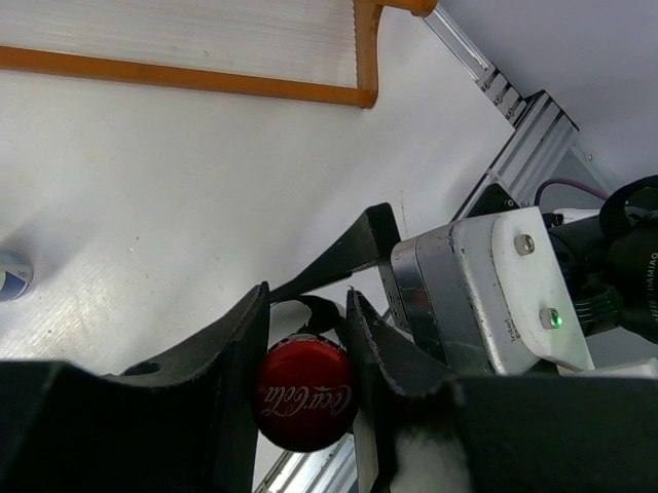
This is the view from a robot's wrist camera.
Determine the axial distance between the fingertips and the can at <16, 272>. about 0.126 m
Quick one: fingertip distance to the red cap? about 0.051 m
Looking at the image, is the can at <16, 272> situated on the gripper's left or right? left
